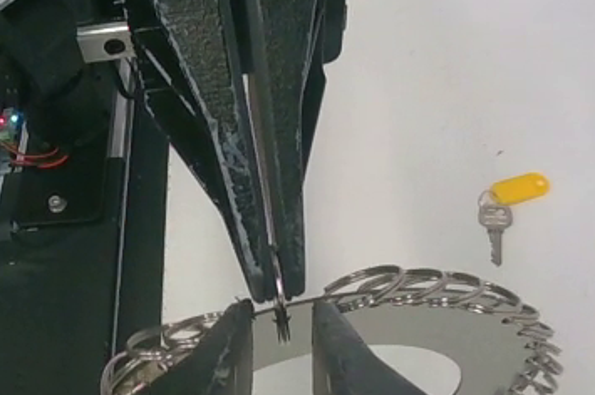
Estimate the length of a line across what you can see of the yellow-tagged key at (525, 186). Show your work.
Real size ≈ 4.5 cm
Edges: (493, 196), (546, 181)
Size in the image = √((546 − 493)² + (196 − 181)²) = 55 px
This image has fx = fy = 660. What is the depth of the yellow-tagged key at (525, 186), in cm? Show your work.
Distance = focal length × real size / size in the image = 660 × 4.5 / 55 = 54.0 cm
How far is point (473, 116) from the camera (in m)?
0.552
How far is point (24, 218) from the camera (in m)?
0.510
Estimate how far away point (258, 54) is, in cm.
14.0
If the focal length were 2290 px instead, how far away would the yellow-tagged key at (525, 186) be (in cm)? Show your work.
Distance = focal length × real size / size in the image = 2290 × 4.5 / 55 = 187.4 cm
